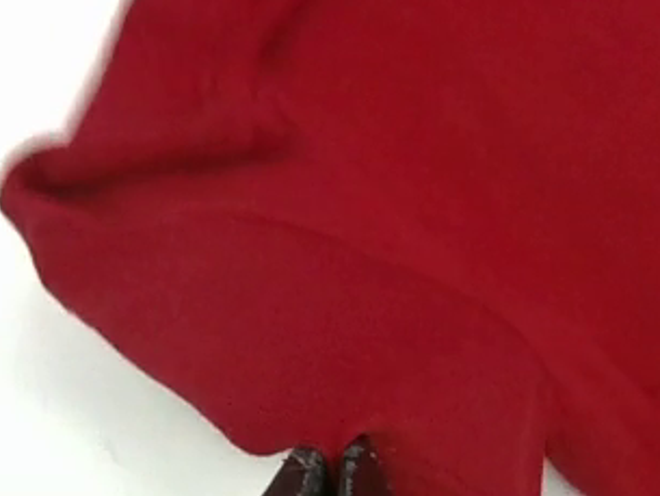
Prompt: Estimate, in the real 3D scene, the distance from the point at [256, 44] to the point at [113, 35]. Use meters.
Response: It's about 0.070 m.

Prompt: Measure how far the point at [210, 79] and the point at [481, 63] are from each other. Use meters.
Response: Looks like 0.147 m.

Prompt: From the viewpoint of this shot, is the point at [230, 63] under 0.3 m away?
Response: no

